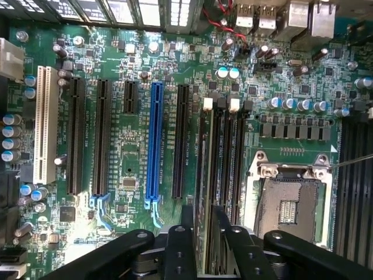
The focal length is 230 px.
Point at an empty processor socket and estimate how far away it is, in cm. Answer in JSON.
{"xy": [288, 201], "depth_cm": 19.4}
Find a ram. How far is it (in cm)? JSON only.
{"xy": [204, 163], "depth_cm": 18.8}
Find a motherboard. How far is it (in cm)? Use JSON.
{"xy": [134, 193], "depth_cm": 18.6}
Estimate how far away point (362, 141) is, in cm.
19.7
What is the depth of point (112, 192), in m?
0.185
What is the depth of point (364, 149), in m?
0.197
